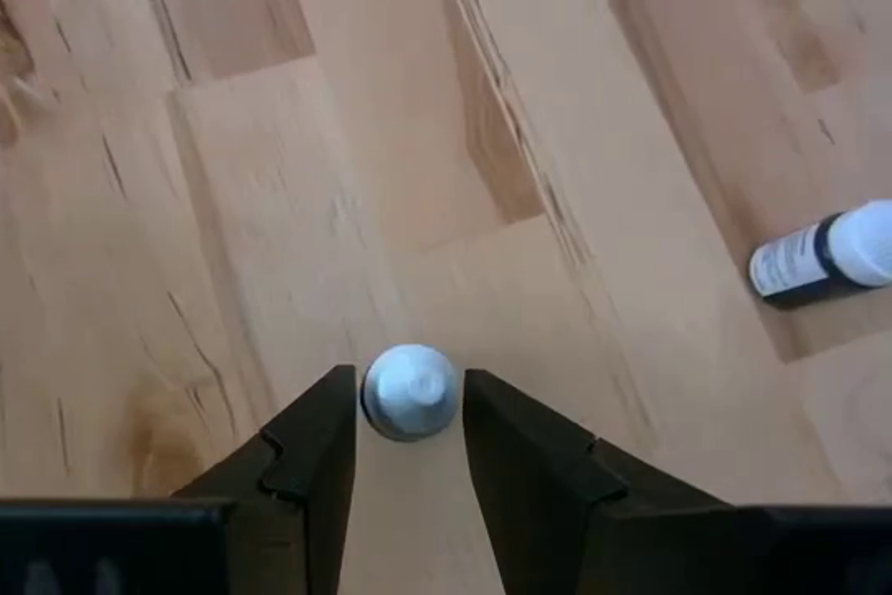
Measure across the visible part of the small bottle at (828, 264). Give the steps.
Real size ≈ 1.8 cm
Opposite edges: (817, 224), (838, 297)
Apparent size = √((838 − 817)² + (297 − 224)²) = 76 px
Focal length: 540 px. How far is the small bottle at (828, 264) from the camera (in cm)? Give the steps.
Distance from the camera = focal length × real size ÷ apparent size = 540 × 1.8 ÷ 76 = 12.8 cm
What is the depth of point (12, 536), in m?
0.035
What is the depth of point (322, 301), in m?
0.134
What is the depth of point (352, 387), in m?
0.095
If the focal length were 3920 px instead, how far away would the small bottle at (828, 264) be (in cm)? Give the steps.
Distance from the camera = focal length × real size ÷ apparent size = 3920 × 1.8 ÷ 76 = 92.8 cm
